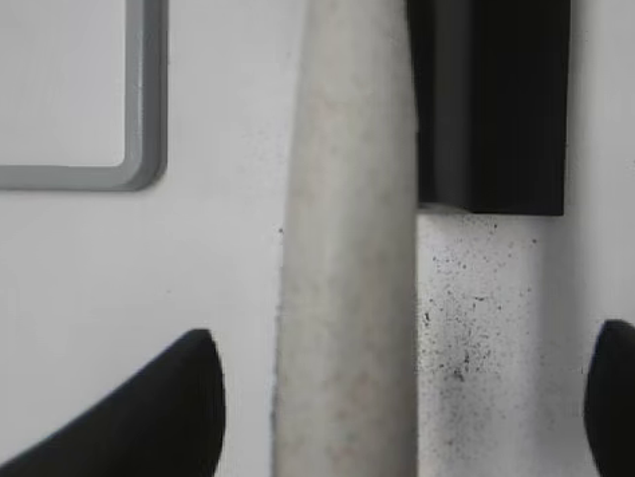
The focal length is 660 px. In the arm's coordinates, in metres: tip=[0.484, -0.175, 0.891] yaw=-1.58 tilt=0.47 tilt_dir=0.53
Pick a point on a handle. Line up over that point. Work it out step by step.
Handle: at (347, 279)
Where the gripper would land: (407, 380)
Gap right in the image ≈ 0.002 m
Gap up in the image ≈ 0.022 m
Image right, in the arm's axes = (cos(yaw), sin(yaw)) = (cos(-1.58), sin(-1.58)) = (-0.009, -1.000)
Image up, in the arm's axes = (-sin(yaw), cos(yaw)) = (1.000, -0.009)
Move = gap right × image right + gap up × image up = 0.002 × (-0.009, -1.000) + 0.022 × (1.000, -0.009) = (0.022, -0.002) m
Goal = tip + move = (0.484, -0.175) + (0.022, -0.002) = (0.506, -0.177) m
Distance to move = √(0.022² + (-0.002)²) = 0.022 m
Lined up already (within 0.02 m)? 0.022 ≥ 0.02, so no
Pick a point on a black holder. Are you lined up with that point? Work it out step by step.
Black holder: at (493, 79)
Where the gripper would land: (407, 380)
Gap right in the image ≈ 0.005 m
Gap up in the image ≈ 0.075 m
Image right, in the arm's axes = (cos(yaw), sin(yaw)) = (cos(-1.58), sin(-1.58)) = (-0.009, -1.000)
Image up, in the arm's axes = (-sin(yaw), cos(yaw)) = (1.000, -0.009)
Move = gap right × image right + gap up × image up = 0.005 × (-0.009, -1.000) + 0.075 × (1.000, -0.009) = (0.075, -0.006) m
Goal = tip + move = (0.484, -0.175) + (0.075, -0.006) = (0.559, -0.181) m
Distance to move = √(0.075² + (-0.006)²) = 0.075 m
Lined up (within 0.02 m)? 0.075 ≥ 0.02, so no
